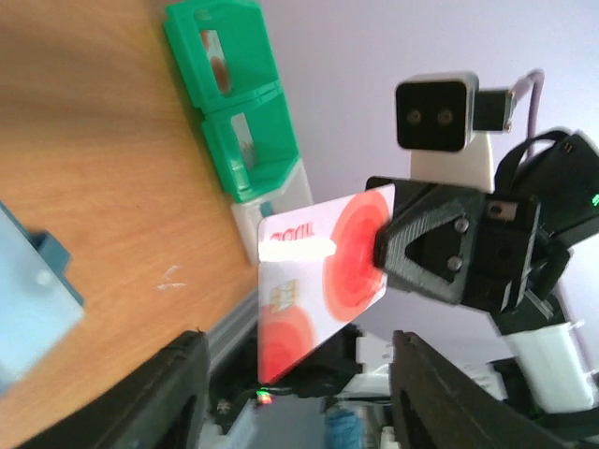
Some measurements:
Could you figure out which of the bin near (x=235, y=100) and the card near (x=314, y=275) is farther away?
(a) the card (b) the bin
b
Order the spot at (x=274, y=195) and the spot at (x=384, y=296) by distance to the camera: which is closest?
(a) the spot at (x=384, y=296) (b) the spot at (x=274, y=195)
b
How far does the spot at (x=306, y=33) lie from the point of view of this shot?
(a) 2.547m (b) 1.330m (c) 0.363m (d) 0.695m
d
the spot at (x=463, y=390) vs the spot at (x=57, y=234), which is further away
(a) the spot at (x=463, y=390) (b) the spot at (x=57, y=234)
b
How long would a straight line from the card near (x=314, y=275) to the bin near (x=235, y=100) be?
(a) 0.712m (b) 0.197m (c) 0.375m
c
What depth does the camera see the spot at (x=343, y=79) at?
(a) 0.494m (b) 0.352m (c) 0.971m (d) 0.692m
d
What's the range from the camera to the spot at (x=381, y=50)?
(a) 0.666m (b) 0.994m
a
